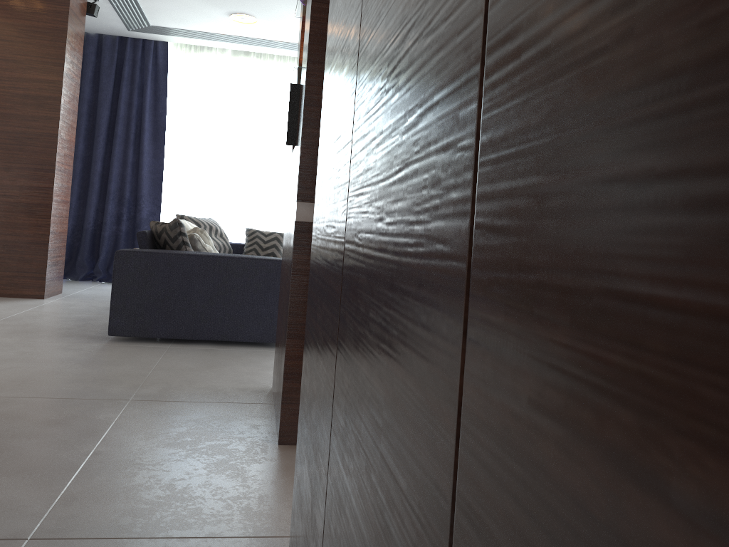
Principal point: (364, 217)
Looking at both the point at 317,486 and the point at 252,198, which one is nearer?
the point at 317,486

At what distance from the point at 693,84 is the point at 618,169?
0.13 feet

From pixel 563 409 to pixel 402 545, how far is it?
0.86 feet

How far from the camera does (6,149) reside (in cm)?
484

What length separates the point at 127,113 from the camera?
21.5 feet

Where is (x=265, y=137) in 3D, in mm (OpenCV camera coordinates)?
(-1078, -871, 6826)

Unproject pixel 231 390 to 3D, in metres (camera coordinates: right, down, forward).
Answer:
(-0.55, 0.71, 2.57)

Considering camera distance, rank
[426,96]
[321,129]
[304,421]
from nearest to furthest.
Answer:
[426,96] → [304,421] → [321,129]

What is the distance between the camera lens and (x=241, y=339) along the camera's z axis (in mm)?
3509

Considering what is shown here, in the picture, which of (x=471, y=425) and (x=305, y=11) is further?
(x=305, y=11)

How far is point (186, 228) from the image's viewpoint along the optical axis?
4.74 metres

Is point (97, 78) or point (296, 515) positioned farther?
point (97, 78)

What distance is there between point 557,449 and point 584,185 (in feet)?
0.33

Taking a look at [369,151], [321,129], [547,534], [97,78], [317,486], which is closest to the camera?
[547,534]

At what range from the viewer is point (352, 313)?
0.73m

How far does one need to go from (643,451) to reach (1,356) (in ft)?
10.7

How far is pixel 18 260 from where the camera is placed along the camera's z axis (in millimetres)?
4843

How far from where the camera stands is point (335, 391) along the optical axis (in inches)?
32.2

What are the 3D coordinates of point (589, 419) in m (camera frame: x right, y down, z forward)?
(0.08, 0.07, 0.22)

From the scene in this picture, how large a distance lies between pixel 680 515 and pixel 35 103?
18.0 feet

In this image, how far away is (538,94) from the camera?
0.28 meters

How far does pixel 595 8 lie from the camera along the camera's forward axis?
23 cm

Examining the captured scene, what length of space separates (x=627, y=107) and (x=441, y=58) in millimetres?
242
